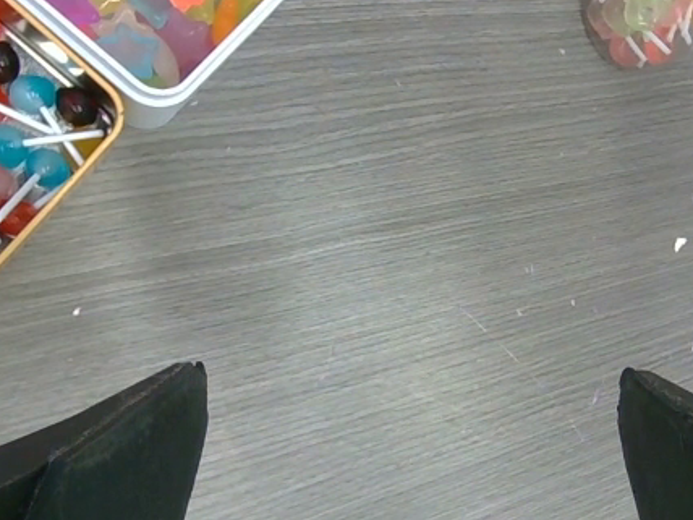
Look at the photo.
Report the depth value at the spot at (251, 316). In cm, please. 30.6 centimetres
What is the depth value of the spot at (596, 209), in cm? 36.7 centimetres
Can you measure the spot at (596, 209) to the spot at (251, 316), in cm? 19.3 centimetres
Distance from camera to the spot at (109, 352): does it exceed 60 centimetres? no
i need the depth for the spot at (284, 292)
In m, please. 0.310 metres
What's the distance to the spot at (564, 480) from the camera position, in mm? 364 millimetres
